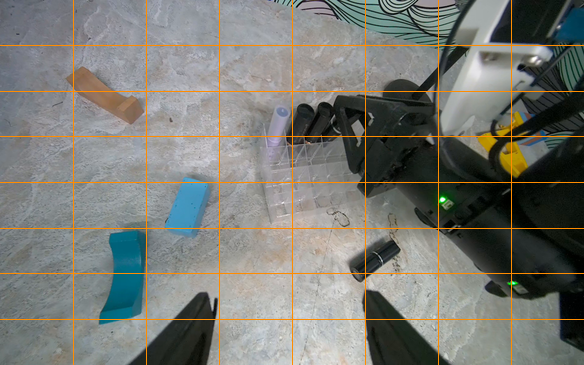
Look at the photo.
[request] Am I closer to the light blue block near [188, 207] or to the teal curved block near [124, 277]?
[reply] light blue block
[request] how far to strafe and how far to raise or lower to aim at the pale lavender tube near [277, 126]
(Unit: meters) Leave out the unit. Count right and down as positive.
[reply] -0.013, -0.036
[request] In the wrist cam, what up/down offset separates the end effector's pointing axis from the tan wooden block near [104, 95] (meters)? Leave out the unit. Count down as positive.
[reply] -0.067
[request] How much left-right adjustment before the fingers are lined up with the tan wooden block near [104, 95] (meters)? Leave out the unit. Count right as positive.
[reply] -0.233
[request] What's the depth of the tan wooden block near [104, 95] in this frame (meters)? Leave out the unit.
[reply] 0.259
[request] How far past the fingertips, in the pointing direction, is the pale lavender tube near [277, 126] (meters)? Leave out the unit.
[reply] 0.191
